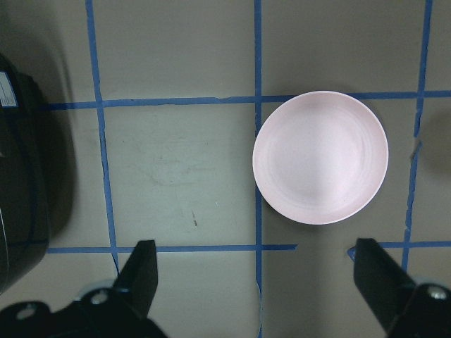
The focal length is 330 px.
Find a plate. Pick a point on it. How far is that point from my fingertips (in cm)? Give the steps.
Where the fingertips would meet: at (255, 247), depth ≈ 15.9 cm
Plate: at (320, 158), depth ≈ 50.4 cm
Ahead = object depth - fingertip depth = 50.4 - 15.9 = 34.5 cm
Right of the fingertips ≈ 12.4 cm
Down from the fingertips ≈ -5.3 cm
Distance = √(ahead² + right² + down²) = √(34.5² + 12.4² + (-5.3)²) = 37.0 cm
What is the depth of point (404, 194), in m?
0.518
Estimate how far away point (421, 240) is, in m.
0.533
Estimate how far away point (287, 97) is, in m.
0.490
